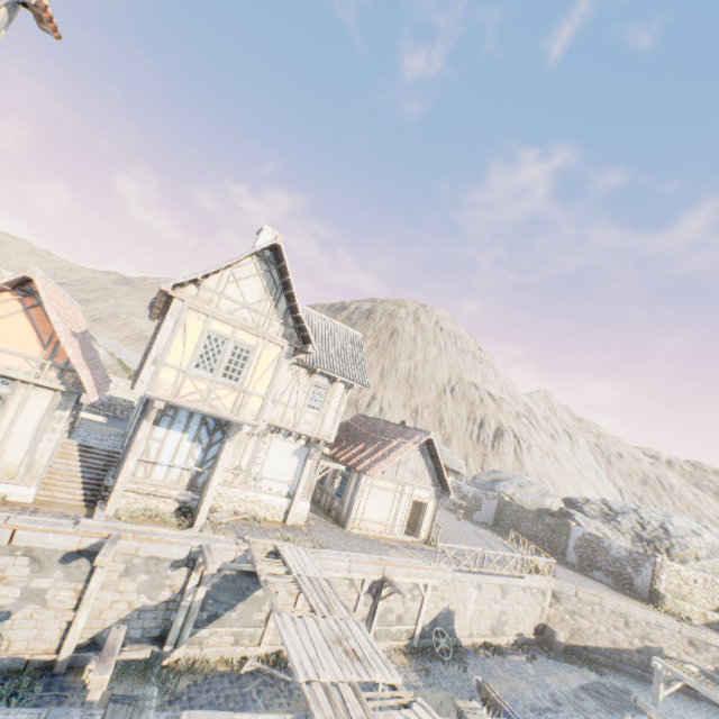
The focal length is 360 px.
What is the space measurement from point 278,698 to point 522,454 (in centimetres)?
6225

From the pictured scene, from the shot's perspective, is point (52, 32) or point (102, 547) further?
point (102, 547)

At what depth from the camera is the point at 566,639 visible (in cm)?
2091

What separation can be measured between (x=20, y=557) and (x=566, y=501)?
142 ft

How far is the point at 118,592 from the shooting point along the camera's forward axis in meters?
10.2

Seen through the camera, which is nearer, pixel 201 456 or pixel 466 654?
pixel 201 456

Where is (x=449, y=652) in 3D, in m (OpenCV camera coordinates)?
(4.14, 13.41, 16.47)

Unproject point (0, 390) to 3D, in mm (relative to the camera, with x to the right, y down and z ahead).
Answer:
(-10250, 882, 10266)

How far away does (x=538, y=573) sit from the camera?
68.9 ft

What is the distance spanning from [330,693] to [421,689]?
31.0ft

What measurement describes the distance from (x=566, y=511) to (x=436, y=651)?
23.7m

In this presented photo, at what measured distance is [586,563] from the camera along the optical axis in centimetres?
2764

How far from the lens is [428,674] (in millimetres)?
14164

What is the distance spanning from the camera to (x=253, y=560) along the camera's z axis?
1139 cm

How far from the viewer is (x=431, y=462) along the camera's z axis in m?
21.0

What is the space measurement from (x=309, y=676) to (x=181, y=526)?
23.7 ft

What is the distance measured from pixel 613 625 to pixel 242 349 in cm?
2615

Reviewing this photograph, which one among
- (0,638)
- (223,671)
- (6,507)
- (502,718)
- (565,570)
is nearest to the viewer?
(502,718)

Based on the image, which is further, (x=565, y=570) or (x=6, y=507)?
(x=565, y=570)

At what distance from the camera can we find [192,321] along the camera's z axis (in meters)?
11.1

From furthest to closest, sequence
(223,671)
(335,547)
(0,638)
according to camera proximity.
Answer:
(335,547) > (223,671) > (0,638)

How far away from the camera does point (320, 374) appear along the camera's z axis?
1686cm

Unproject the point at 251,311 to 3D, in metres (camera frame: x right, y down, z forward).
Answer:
(-3.62, -1.59, 12.01)
